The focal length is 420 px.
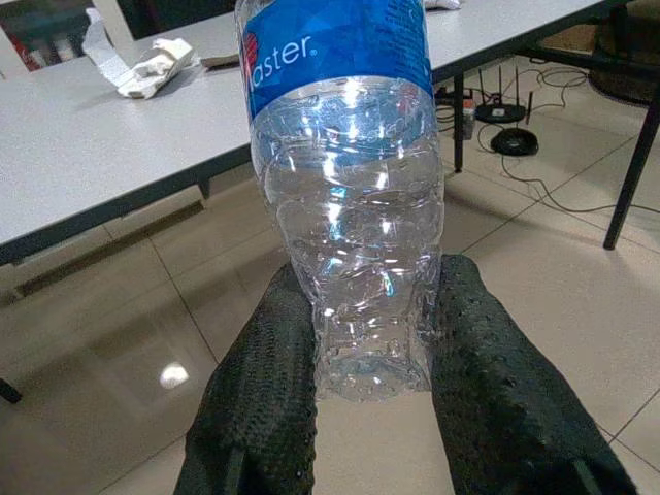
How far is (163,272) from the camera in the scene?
1.336m

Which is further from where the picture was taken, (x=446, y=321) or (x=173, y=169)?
(x=173, y=169)

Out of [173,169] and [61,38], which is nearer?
[173,169]

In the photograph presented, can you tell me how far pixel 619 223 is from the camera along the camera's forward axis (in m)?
1.049

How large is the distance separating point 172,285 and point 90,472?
536mm

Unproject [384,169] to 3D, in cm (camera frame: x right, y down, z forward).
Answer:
(1.0, -1.5, 8.4)

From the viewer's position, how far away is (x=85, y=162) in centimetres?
41.0

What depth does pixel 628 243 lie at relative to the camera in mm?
1110

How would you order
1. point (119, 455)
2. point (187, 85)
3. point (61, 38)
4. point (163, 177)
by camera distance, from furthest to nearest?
point (61, 38) > point (119, 455) > point (187, 85) > point (163, 177)

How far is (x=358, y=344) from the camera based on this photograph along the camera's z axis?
86 millimetres

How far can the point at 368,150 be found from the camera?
8.3 centimetres

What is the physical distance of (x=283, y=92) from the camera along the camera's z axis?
0.084 m

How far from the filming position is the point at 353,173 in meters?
0.083

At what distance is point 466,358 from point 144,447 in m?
1.038

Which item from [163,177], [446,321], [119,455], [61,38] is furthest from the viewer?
[61,38]

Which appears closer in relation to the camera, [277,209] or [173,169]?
[277,209]

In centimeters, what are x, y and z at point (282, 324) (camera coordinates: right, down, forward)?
(-0.9, 1.4, 7.4)

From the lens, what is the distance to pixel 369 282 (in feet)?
0.277

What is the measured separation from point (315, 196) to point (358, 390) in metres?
0.042

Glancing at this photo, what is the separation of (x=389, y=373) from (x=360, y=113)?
5.3 cm

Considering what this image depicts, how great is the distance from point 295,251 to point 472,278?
1.43 inches

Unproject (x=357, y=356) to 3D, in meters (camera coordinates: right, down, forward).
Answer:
(0.005, 0.022, 0.086)
